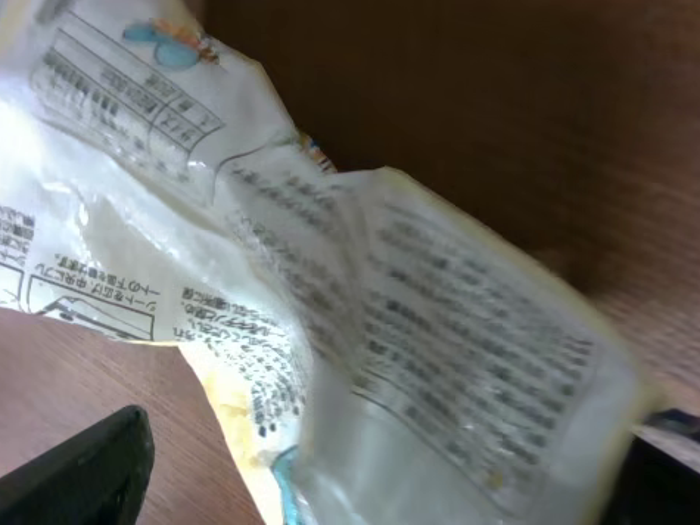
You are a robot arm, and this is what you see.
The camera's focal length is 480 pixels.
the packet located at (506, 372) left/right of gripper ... Right
